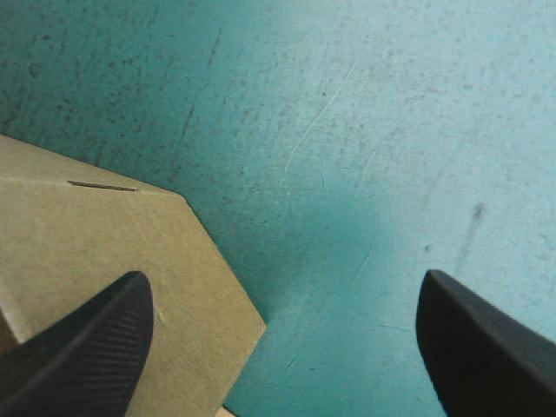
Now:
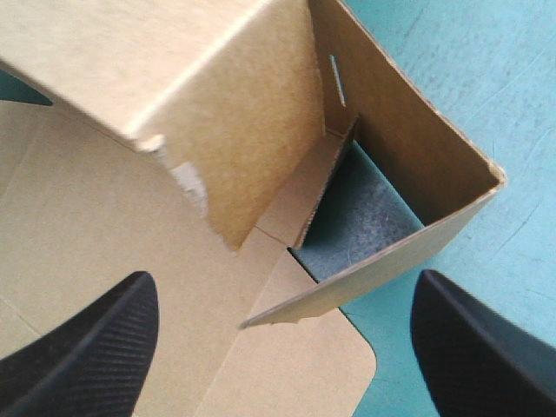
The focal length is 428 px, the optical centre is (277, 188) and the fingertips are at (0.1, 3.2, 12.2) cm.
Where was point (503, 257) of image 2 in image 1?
[352, 297]
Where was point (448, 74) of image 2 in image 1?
[263, 103]
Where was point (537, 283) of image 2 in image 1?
[389, 317]
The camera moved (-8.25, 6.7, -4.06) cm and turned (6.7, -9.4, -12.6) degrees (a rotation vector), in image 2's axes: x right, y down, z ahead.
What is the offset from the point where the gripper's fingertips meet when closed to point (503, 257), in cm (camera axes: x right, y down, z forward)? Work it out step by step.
Same point in image 1: (352, 297)
Lens distortion: small
Without the rotation = (352, 297) rotated by (-6.7, 9.4, 12.6) degrees = (397, 381)
Disparity in y = 381 − 257 = 124 px
Pixels from centre = 381 − 188 = 193 px
Depth = (focal length × move down − pixels from centre × move ahead) / disparity = (428 × 6.7 − 193 × (-4.06)) / 124 = (2867.6 − (-783.58)) / 124 = 3651.18 / 124 = 29.4 cm
Right of the camera ≈ 15.3 cm
Down from the camera ≈ 4.7 cm
Offset = (right, down, depth) − fingertips = (15.3, 4.7, 29.4) − (0.1, 3.2, 12.2) = (15.2, 1.5, 17.2) cm
Would the fingertips close on that exact spot? no
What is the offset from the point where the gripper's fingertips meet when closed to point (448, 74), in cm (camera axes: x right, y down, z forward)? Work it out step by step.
Same point in image 1: (263, 103)
Lens distortion: small
Without the rotation = (263, 103) rotated by (-6.7, 9.4, 12.6) degrees = (346, 160)
Disparity in x = 346 − 448 = -102 px
Pixels from centre = 346 − 277 = 69 px
Depth = (focal length × move right − pixels from centre × move ahead) / disparity = (428 × (-8.25) − 69 × (-4.06)) / (-102) = (-3531 − (-280.14)) / (-102) = -3250.86 / (-102) = 31.9 cm
Right of the camera ≈ 12.6 cm
Down from the camera ≈ -8.4 cm
Offset = (right, down, depth) − fingertips = (12.6, -8.4, 31.9) − (0.1, 3.2, 12.2) = (12.5, -11.6, 19.7) cm
Would the fingertips close on that exact spot? no
